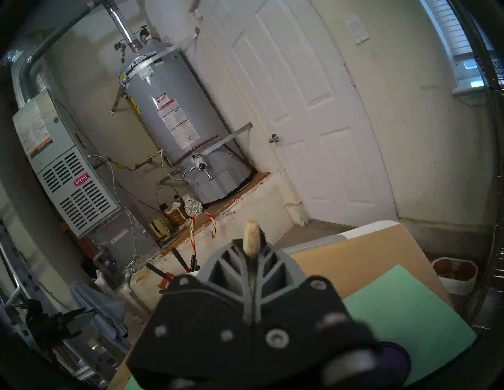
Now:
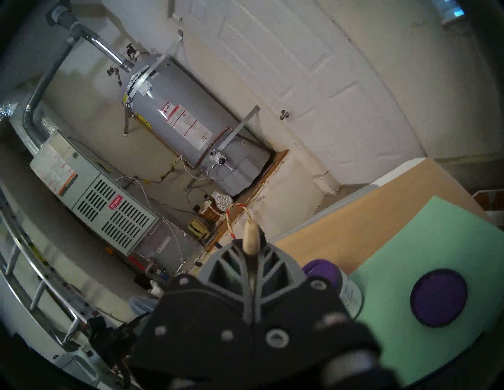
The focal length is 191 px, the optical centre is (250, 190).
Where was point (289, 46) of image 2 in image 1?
[296, 76]
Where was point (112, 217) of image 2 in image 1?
[74, 194]
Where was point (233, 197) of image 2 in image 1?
[204, 204]
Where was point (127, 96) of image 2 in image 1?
[125, 76]
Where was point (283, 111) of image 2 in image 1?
[274, 135]
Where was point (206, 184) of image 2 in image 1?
[180, 185]
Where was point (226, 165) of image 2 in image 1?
[205, 172]
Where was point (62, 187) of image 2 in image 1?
[34, 149]
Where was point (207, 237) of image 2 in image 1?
[166, 240]
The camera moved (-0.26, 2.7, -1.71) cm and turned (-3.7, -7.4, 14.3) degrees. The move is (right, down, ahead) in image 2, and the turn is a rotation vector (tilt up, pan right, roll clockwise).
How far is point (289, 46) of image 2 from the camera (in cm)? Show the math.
Match in image 1: (296, 76)
Lens distortion: too large to triangulate
Estimated depth ≈ 97.4 cm
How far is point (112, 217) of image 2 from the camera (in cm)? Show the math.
Match in image 1: (74, 194)
Lens distortion: too large to triangulate
Estimated depth ≈ 123.3 cm
